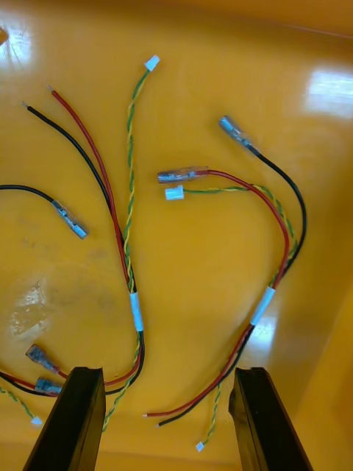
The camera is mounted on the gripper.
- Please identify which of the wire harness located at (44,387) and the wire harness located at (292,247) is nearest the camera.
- The wire harness located at (292,247)
